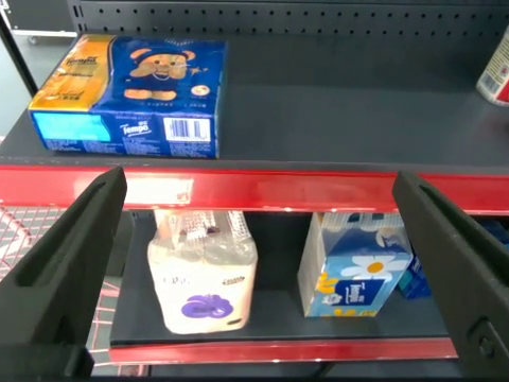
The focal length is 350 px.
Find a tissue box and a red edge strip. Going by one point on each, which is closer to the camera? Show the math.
Tissue box: at (126, 100), depth ~ 31.0 cm
Red edge strip: at (336, 350), depth ~ 67.9 cm
Comparison: 31.0 < 67.9
Closer to the camera: tissue box
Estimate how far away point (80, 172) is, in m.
0.320
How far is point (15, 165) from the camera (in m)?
0.319
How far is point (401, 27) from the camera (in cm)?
50.9
